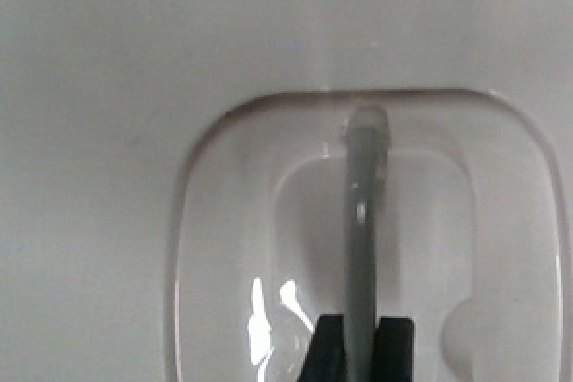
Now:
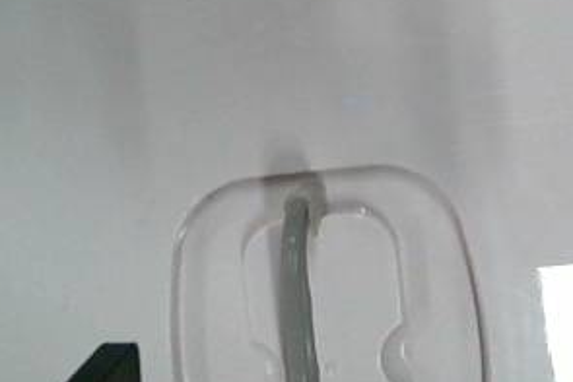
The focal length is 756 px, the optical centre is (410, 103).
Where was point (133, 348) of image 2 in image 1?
on the gripper
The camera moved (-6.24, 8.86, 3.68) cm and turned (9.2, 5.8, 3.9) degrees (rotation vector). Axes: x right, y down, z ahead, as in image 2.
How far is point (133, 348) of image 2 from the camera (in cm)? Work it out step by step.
In image 1: it moves with the camera, so can't triangulate
Estimated depth ≈ 14.9 cm
